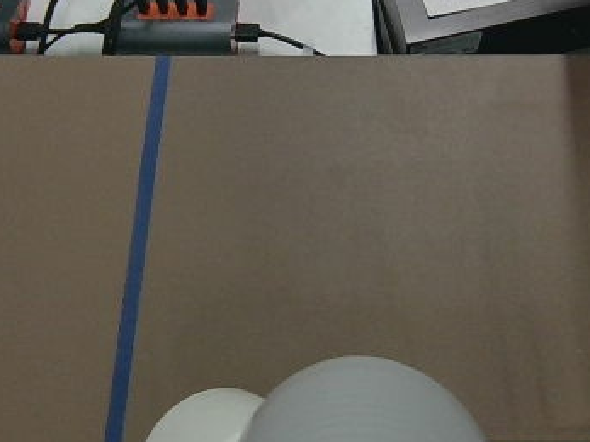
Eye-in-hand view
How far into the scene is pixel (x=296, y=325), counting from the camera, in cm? 44.6 centimetres
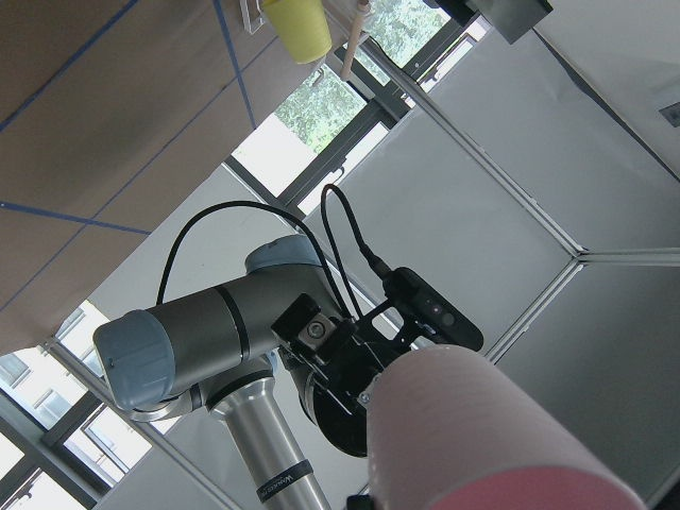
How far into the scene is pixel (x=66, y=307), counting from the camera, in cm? 121.3 centimetres
